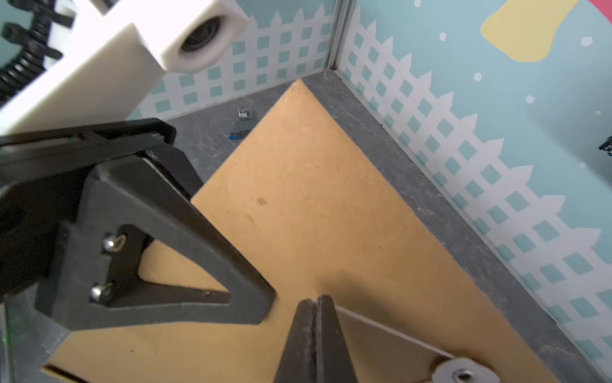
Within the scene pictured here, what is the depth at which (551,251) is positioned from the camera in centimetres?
50.1

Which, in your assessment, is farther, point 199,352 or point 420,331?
point 199,352

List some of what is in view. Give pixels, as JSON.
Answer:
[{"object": "round string button", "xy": [465, 378]}]

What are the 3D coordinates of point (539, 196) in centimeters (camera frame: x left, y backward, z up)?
(-40.1, -48.2, -0.7)

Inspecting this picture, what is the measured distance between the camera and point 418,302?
0.378ft

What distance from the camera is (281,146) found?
99mm

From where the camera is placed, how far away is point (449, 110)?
556mm

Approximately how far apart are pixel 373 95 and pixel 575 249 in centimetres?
48.9

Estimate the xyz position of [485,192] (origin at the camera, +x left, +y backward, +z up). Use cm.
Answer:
(-35.9, -56.1, 0.0)

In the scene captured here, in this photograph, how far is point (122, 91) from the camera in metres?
0.110

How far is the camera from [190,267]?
126 mm

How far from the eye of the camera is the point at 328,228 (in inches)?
4.23

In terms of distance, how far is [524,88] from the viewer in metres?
0.433

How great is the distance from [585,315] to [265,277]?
0.640 metres

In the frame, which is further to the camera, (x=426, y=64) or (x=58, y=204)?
(x=426, y=64)

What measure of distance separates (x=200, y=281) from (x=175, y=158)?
52mm

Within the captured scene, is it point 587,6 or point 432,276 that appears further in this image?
point 587,6
